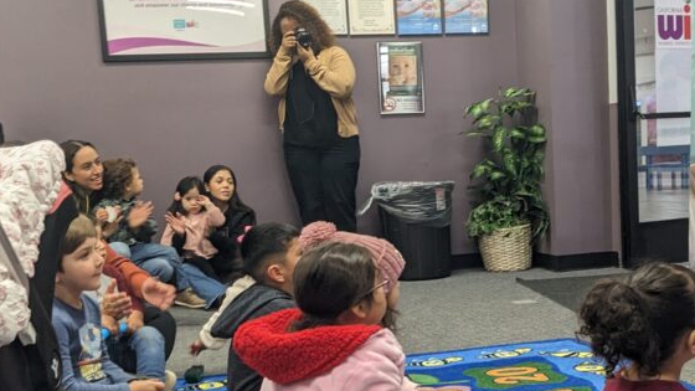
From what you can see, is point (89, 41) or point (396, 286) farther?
point (89, 41)

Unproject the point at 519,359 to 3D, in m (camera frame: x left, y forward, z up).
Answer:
(-0.61, 3.01, -0.58)

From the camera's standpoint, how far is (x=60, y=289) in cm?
224

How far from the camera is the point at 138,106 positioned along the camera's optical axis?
17.6 ft

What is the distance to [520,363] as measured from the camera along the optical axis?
2953mm

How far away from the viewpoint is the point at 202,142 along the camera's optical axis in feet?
17.8

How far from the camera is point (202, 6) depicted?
5.35 meters

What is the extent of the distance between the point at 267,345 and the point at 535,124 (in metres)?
4.03

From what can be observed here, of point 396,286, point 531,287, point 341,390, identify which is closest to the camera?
point 341,390

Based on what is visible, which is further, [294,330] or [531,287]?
[531,287]

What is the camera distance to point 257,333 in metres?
1.72

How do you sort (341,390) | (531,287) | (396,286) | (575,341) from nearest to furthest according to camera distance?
(341,390)
(396,286)
(575,341)
(531,287)

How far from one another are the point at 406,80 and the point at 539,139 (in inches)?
36.4

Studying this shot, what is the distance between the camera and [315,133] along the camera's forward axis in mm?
5135

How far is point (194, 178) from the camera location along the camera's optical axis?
16.2ft

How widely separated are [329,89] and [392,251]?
9.48ft

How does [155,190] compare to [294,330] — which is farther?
[155,190]

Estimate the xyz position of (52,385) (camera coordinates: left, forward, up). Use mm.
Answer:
(548, 1665, -357)

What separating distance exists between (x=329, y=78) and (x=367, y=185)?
812 millimetres

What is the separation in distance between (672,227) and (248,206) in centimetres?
256

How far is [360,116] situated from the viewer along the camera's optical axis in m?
5.50

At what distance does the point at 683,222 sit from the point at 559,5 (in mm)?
1502

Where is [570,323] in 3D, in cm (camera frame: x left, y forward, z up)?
(-95, 360, -55)
